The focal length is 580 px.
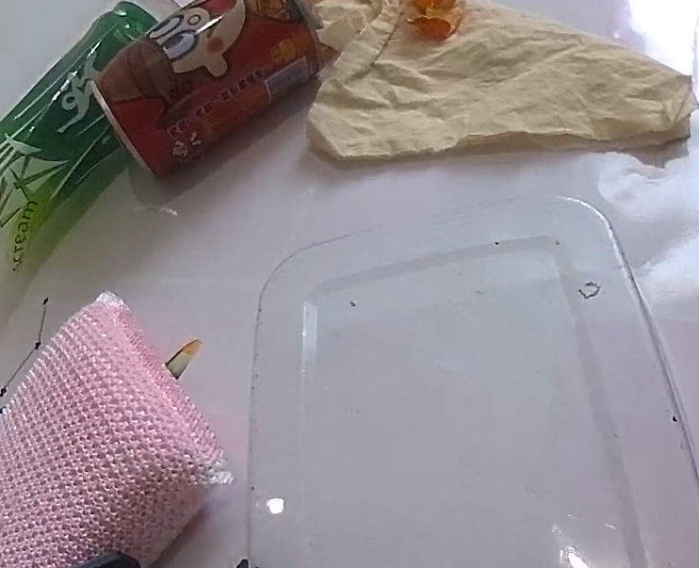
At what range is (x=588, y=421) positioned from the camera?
5.04 inches

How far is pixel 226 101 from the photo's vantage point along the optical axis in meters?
0.232

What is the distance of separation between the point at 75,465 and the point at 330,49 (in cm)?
19.9

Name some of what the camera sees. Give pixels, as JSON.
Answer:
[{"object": "clear plastic lid", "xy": [491, 525]}]

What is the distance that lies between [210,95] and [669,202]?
180 millimetres

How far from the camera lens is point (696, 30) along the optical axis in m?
0.230

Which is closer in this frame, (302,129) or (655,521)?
(655,521)

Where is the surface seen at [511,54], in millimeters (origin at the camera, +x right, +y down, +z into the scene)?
(65, -106, 239)

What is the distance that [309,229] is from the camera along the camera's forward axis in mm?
224

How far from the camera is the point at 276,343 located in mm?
175

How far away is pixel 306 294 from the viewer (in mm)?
182

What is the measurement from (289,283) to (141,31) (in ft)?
0.552

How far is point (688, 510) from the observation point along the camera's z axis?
0.352ft

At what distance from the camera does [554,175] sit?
197 millimetres

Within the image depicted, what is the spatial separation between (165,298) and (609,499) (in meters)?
0.186

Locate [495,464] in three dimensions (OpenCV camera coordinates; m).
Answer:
(0.034, 0.043, 0.129)

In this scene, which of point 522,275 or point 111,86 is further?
point 111,86

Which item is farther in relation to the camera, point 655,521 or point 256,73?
point 256,73
